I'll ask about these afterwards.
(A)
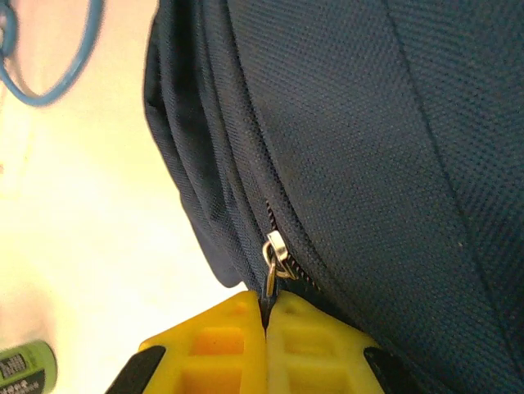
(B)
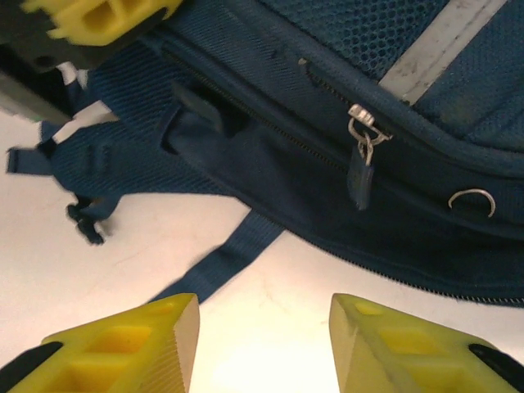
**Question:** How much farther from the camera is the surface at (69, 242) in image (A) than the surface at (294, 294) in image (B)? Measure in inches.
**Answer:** 3 inches.

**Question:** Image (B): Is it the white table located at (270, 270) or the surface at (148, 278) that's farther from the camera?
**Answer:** The surface at (148, 278).

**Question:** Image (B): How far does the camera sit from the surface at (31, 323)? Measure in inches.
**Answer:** 12 inches.

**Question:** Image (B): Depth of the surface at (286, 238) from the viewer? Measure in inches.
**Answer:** 8 inches.

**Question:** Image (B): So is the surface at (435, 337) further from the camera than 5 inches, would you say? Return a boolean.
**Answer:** False

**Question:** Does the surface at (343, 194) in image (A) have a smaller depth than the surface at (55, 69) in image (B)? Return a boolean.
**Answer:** True

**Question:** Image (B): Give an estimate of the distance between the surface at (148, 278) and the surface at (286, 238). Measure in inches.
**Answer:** 5 inches.

